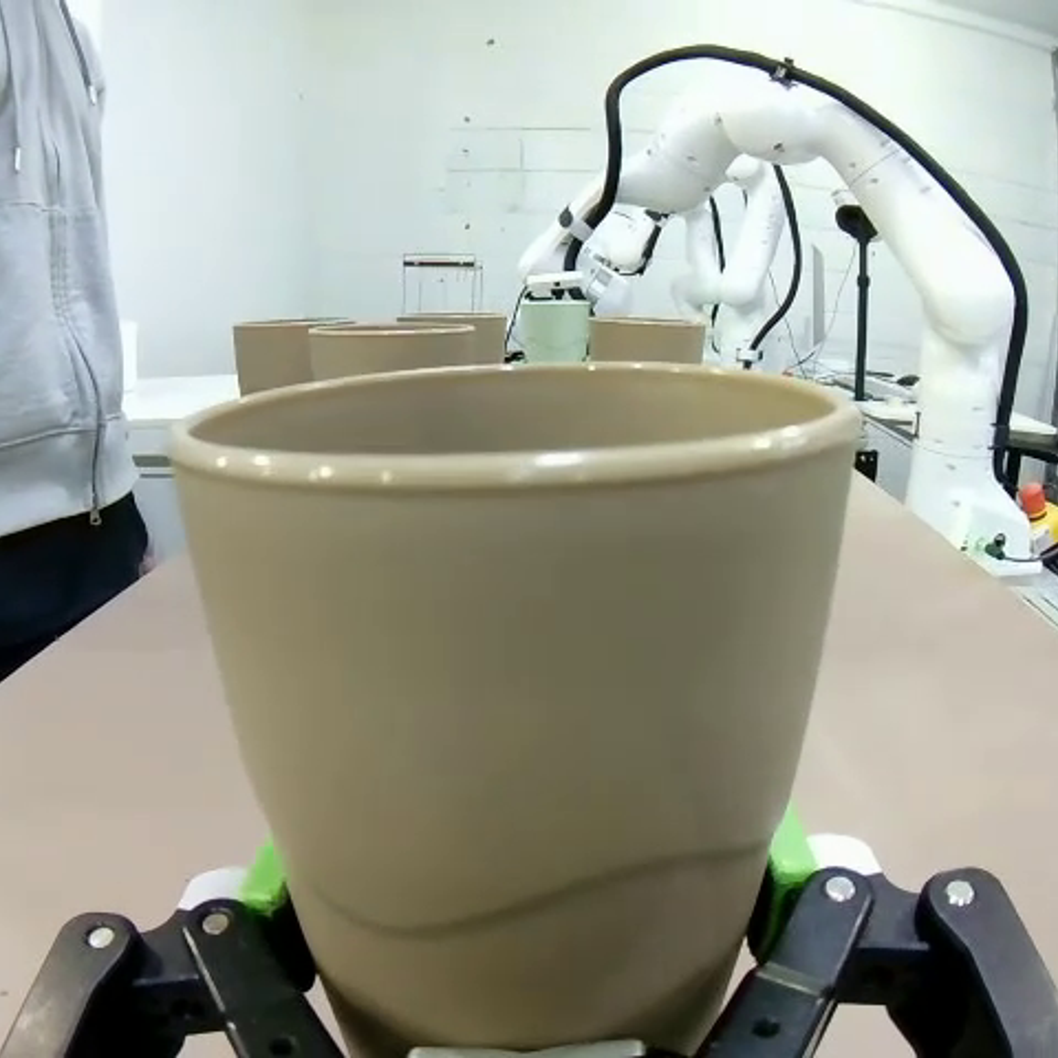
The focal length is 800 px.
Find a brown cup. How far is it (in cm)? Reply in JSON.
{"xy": [349, 351], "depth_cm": 45.1}
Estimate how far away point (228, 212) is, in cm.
262.2
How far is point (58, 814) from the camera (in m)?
0.264
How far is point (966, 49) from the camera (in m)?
2.943
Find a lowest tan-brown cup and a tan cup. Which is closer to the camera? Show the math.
Lowest tan-brown cup: pixel (497, 589), depth ≈ 5.8 cm
Tan cup: pixel (618, 340), depth ≈ 54.2 cm
Compare the depths: 5.8 < 54.2
Answer: lowest tan-brown cup
